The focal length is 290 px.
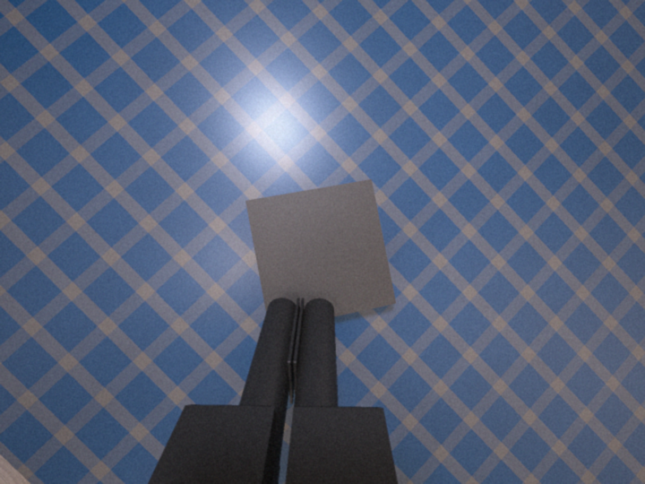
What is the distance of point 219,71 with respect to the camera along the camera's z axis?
0.503ft

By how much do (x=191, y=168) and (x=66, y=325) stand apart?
0.322 ft

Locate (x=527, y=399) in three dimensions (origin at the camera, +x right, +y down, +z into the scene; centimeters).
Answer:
(11.5, 8.8, 16.0)

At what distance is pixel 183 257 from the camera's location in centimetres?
14.7

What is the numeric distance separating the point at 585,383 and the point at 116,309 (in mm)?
258

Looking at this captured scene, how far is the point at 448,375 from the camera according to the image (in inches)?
6.17

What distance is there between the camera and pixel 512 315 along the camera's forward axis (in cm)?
16.2

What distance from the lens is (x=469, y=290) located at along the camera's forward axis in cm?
16.0

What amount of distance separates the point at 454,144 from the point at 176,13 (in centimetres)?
16.7

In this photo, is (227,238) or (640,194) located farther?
(640,194)

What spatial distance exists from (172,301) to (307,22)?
0.167m

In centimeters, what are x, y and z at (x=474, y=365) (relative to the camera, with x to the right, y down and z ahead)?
(8.4, 6.8, 15.8)

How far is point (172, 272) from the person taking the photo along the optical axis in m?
0.146

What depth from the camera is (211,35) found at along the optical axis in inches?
6.06

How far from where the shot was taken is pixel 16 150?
0.467 feet
